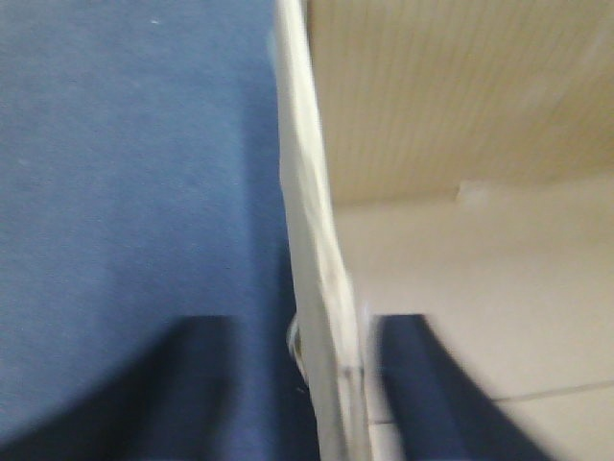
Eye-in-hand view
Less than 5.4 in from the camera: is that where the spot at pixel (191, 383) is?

yes

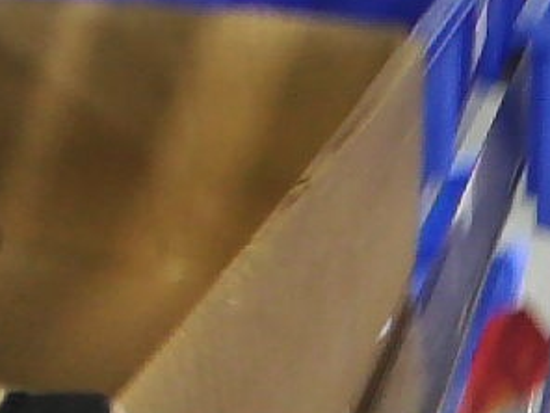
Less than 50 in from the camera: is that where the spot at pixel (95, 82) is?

yes

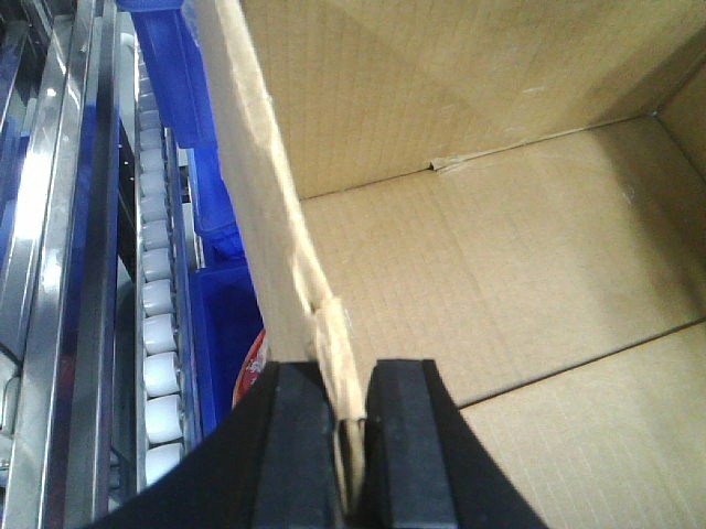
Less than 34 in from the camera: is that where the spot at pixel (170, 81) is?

yes

